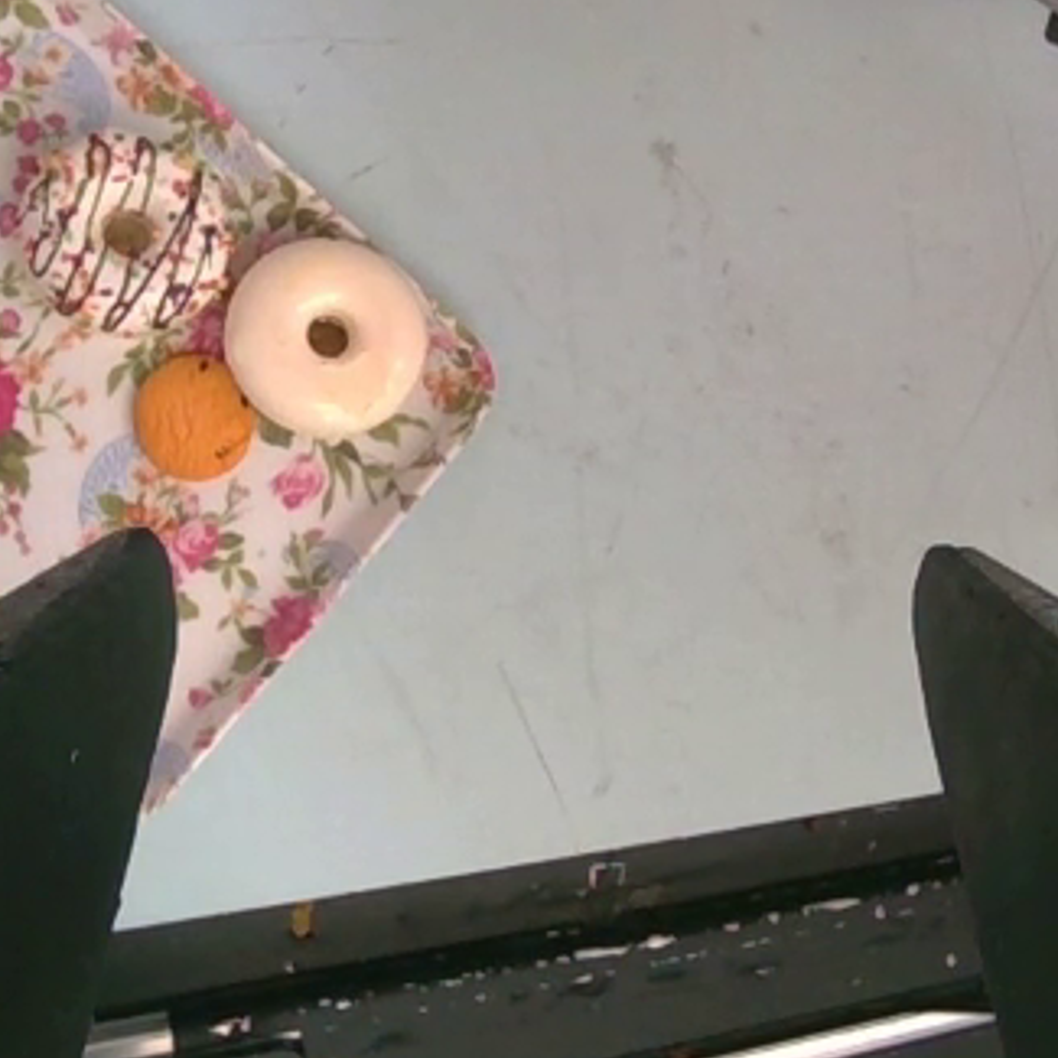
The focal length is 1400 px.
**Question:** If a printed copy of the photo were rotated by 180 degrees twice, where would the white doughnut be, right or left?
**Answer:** left

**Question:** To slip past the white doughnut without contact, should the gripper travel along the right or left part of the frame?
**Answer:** right

